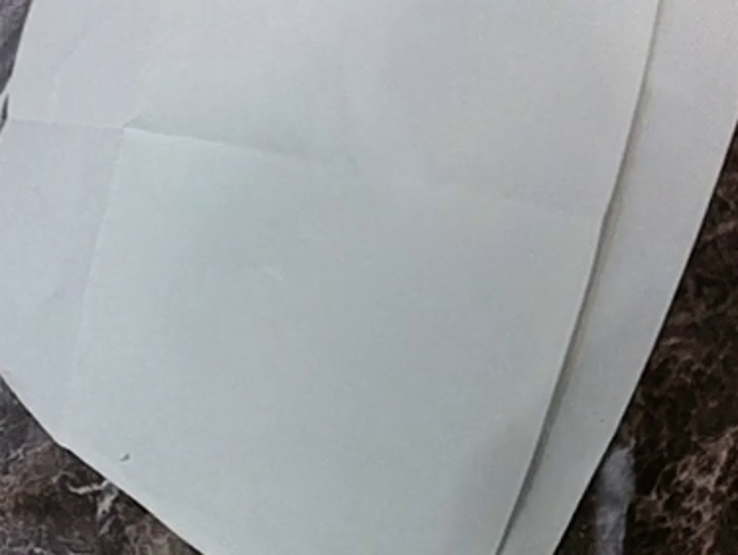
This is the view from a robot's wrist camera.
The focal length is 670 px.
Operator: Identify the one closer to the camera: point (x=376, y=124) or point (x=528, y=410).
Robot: point (x=528, y=410)
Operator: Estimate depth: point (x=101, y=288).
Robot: 19 cm
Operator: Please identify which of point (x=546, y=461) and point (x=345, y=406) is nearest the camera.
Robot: point (x=546, y=461)
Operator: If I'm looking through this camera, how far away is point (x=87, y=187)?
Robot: 20 cm
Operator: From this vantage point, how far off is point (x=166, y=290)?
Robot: 17 cm
